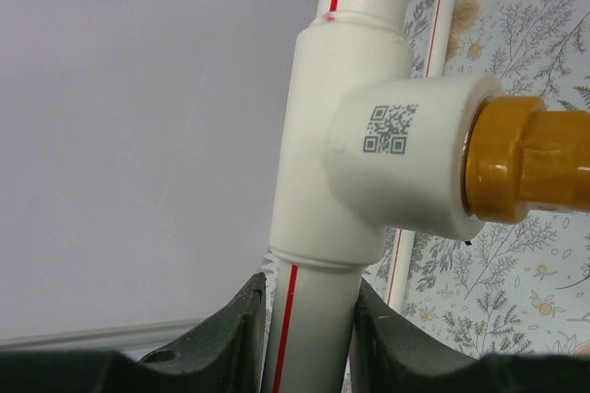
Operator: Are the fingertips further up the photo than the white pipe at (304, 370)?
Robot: Yes.
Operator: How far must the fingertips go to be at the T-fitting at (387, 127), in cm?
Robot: 7.7cm.
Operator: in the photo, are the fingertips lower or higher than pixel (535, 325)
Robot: The fingertips are higher in the photo.
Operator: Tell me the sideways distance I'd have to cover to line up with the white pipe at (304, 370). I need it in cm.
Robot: I'd say 0.1cm left.
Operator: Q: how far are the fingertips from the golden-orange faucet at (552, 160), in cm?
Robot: The gap is 9.6cm.
